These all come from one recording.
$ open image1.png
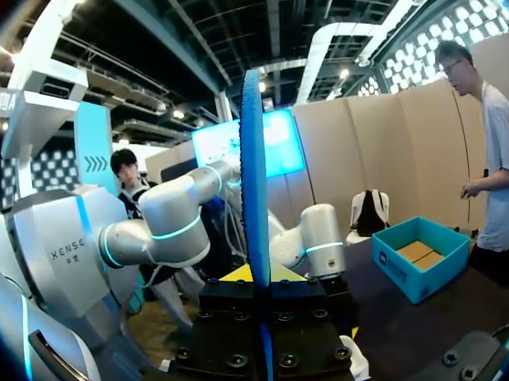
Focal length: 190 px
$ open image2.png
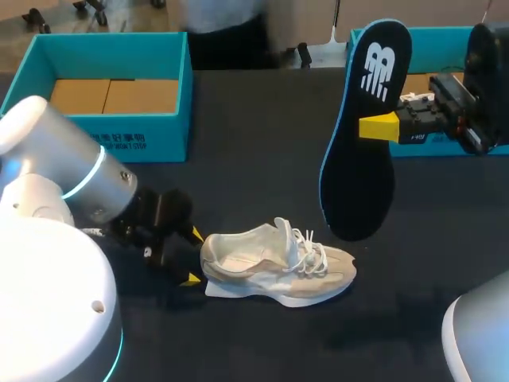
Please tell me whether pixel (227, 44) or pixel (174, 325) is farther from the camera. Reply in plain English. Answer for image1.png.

It's pixel (227, 44).

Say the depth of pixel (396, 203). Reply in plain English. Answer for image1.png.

The depth is 1.9 meters.

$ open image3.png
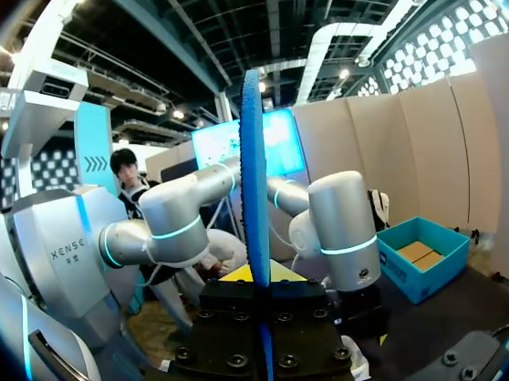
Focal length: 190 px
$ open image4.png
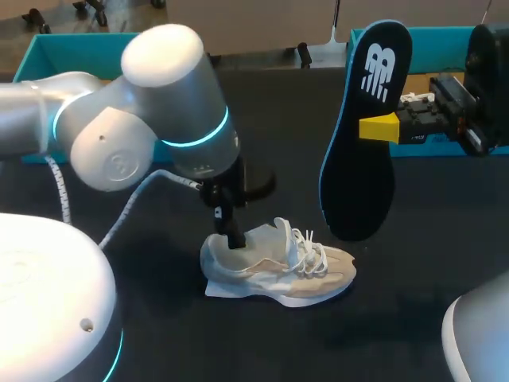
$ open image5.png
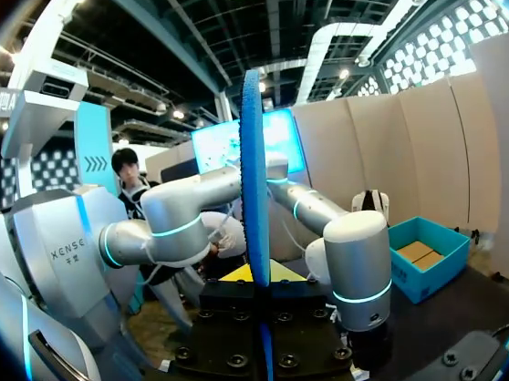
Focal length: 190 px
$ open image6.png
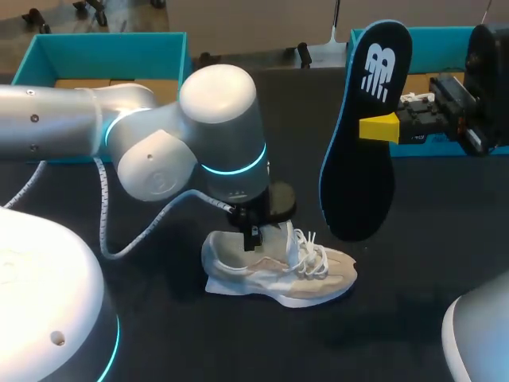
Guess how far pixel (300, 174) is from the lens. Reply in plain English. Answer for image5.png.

It's about 2.1 meters away.

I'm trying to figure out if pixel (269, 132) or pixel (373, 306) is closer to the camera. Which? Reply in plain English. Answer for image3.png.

Pixel (373, 306) is closer.

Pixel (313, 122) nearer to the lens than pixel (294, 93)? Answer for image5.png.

yes

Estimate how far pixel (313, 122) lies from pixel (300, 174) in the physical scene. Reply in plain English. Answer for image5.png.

roughly 0.6 meters

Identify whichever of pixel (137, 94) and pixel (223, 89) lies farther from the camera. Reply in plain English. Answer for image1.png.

Pixel (223, 89) is the farther one.

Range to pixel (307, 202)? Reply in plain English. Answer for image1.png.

2.1 meters.

